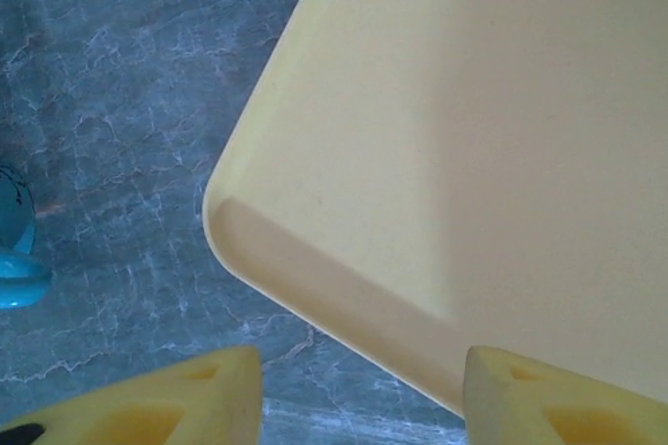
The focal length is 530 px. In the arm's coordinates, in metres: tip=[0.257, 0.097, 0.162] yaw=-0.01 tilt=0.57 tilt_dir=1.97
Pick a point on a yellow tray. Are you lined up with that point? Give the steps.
Yellow tray: at (491, 152)
Where the gripper would land: (445, 272)
Error right in the picture ≈ 0.020 m
Error up in the picture ≈ 0.052 m
Picture right, in the arm's axes = (cos(yaw), sin(yaw)) = (cos(-0.01), sin(-0.01)) = (1.000, -0.010)
Picture up, in the arm's axes = (-sin(yaw), cos(yaw)) = (0.010, 1.000)
Move = error right × picture right + error up × picture up = 0.020 × (1.000, -0.010) + 0.052 × (0.010, 1.000) = (0.021, 0.052) m
Goal = tip + move = (0.257, 0.097) + (0.021, 0.052) = (0.278, 0.149) m
Distance to move = √(0.021² + 0.052²) = 0.056 m
Lined up (within 0.02 m)? 0.056 ≥ 0.02, so no
